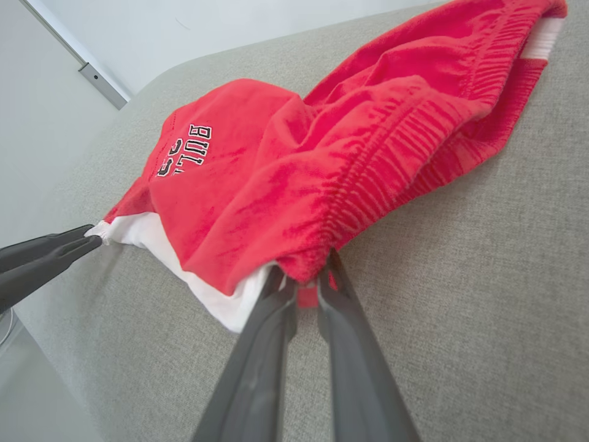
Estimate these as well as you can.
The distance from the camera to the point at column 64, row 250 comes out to 235 mm.
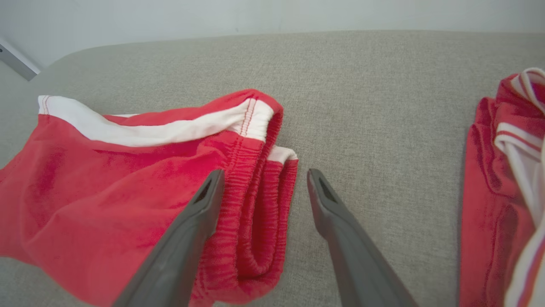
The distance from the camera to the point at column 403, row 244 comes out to 111 mm.
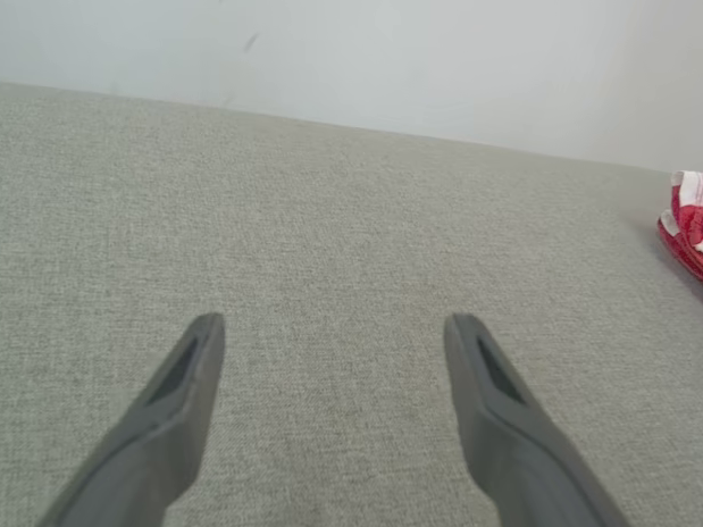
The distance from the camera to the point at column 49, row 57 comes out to 453 mm.
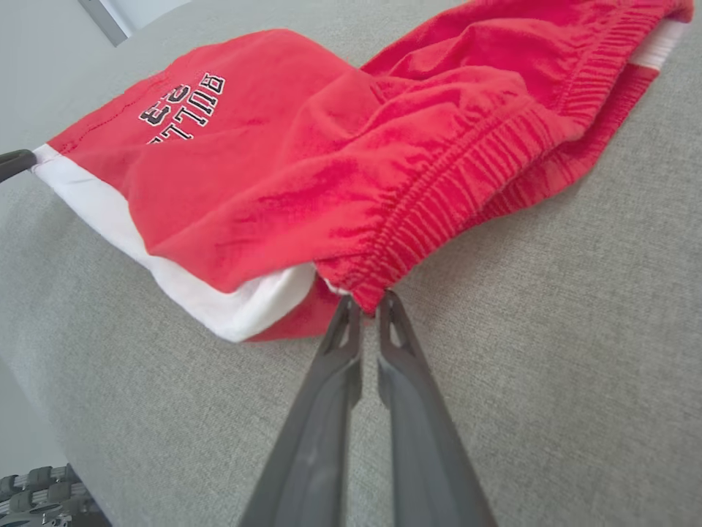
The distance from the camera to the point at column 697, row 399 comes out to 94 mm.
